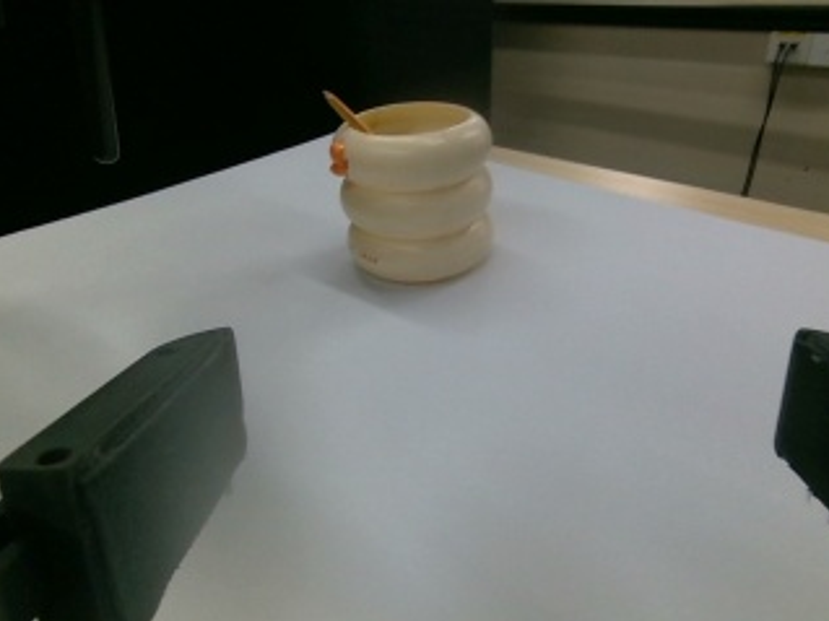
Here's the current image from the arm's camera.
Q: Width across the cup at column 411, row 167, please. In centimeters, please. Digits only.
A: 9.5
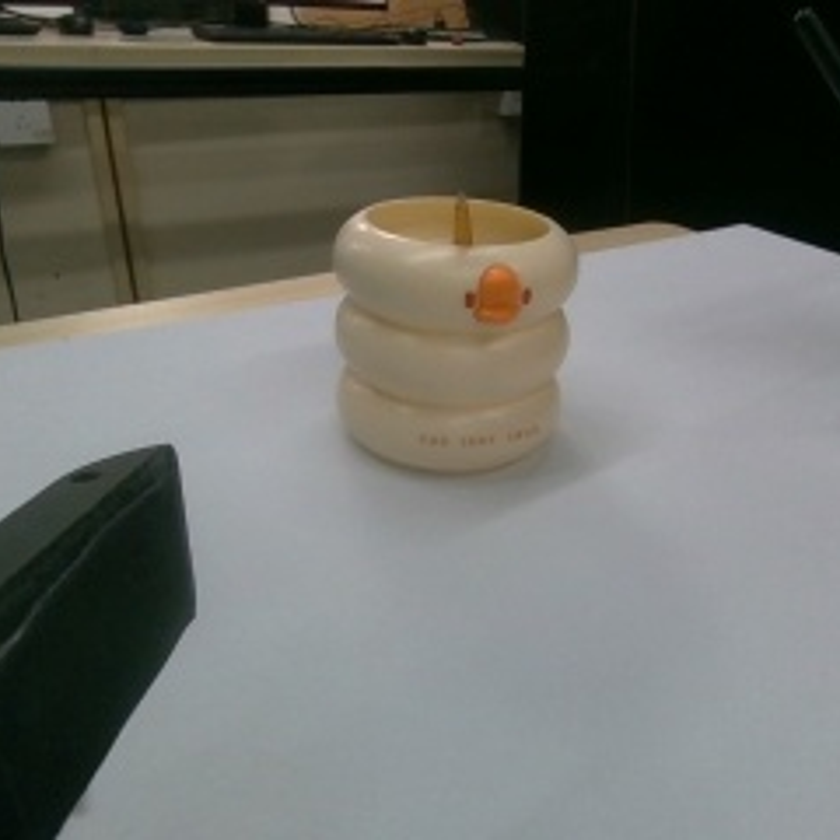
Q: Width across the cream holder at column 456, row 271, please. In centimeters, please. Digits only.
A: 9.7
